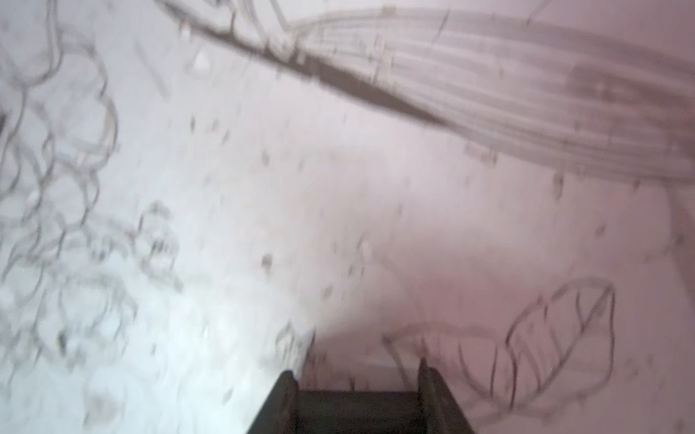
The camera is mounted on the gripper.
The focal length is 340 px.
Kindly provide the distance between point column 331, row 274 and point column 230, row 63. Answer in cm. Roughly is fine.
=> Approximately 7 cm
Kindly provide the distance between the black cap located at column 358, row 412 and point column 433, row 381. Answer in cm. Roughly is fine.
=> Approximately 2 cm
Kindly provide the distance between point column 562, row 122 and point column 421, row 29. Answer in cm. Roughly is fine.
=> Approximately 5 cm
Kindly provide the distance between point column 104, row 114 and point column 334, row 270. Answer in cm. Roughly is fine.
=> Approximately 8 cm
Estimate the camera's range to the black cap located at column 358, row 412. Answer in cm. Roughly is fine.
=> Approximately 9 cm
